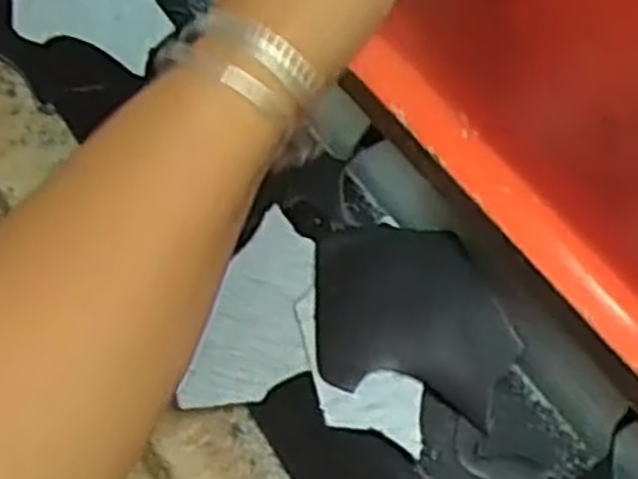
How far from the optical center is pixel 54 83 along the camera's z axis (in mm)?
594

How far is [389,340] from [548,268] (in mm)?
106

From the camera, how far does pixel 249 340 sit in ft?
1.618

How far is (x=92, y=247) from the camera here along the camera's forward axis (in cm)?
26.2

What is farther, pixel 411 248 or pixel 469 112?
pixel 411 248

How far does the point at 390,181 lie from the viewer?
1.771 feet

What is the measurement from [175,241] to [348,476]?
221 millimetres

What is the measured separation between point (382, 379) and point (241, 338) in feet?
0.260

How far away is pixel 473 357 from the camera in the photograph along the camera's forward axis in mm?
493

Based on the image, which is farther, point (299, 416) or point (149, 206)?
point (299, 416)

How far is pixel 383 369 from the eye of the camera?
19.52 inches

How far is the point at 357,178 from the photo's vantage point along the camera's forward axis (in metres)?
0.561

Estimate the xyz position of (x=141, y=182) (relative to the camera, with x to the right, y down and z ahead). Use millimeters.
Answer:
(-55, -18, 280)

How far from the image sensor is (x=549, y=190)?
46.1 cm

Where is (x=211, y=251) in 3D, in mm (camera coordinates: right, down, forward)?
(-36, 4, 302)

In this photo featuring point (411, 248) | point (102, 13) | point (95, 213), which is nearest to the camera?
point (95, 213)

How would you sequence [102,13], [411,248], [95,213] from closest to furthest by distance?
[95,213]
[411,248]
[102,13]

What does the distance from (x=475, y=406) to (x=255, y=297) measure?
0.134m

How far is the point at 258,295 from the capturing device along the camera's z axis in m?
0.515

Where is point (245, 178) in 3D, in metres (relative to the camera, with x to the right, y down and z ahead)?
(-0.025, -0.021, 0.310)

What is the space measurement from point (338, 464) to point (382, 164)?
177 mm

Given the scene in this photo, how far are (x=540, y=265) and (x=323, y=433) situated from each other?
5.47 inches

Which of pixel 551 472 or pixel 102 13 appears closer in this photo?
pixel 551 472
